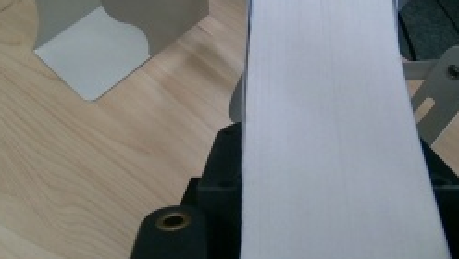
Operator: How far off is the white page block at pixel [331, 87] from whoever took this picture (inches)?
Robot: approximately 3.2in
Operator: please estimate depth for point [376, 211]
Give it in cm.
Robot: approximately 6.9cm
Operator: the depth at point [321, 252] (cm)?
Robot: approximately 6.7cm
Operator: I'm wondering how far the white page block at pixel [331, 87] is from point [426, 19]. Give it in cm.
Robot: approximately 136.7cm
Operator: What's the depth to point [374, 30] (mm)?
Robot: approximately 85mm
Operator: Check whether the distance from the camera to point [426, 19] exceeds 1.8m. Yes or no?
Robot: no
